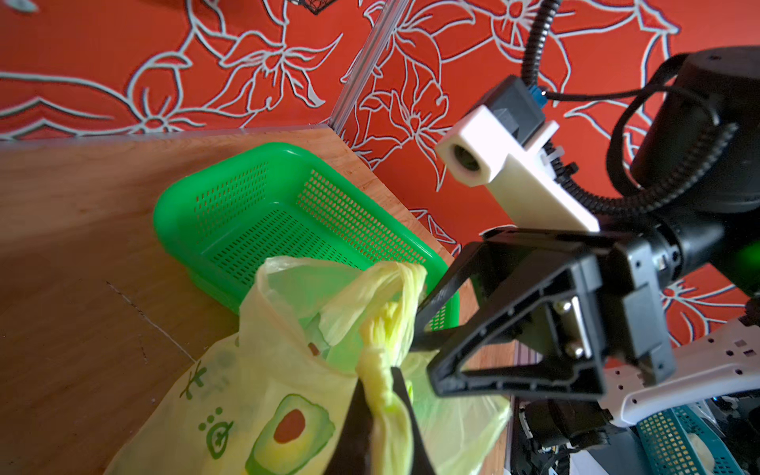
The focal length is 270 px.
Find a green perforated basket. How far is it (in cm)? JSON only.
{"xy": [270, 203], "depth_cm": 44.5}
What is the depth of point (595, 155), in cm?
55.9
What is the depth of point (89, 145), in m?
0.344
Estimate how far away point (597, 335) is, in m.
0.130
